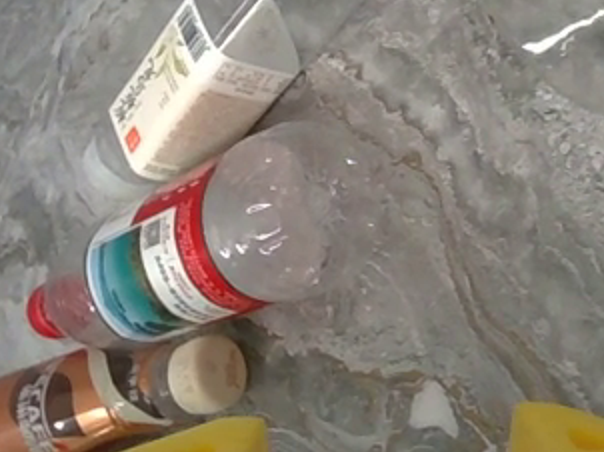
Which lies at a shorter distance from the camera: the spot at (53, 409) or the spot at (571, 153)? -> The spot at (571, 153).
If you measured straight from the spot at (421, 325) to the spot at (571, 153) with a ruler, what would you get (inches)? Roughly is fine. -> 3 inches.
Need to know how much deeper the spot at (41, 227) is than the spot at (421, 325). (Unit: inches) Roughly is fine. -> 10 inches.
